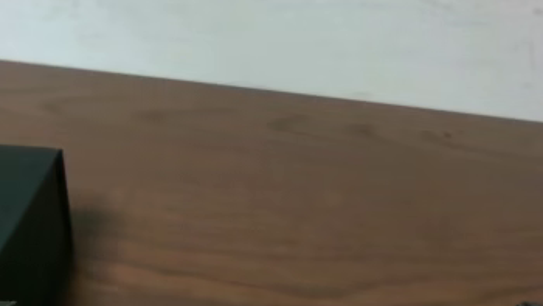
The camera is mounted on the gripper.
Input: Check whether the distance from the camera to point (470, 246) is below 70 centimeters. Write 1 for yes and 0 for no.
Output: 1
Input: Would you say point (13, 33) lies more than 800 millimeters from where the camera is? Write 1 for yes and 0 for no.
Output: 0
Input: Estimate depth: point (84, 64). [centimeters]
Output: 61.6 centimeters
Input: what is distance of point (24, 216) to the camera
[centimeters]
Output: 25.1 centimeters
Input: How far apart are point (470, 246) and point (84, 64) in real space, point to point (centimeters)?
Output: 48.0 centimeters
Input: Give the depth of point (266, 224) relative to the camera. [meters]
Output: 0.396 meters
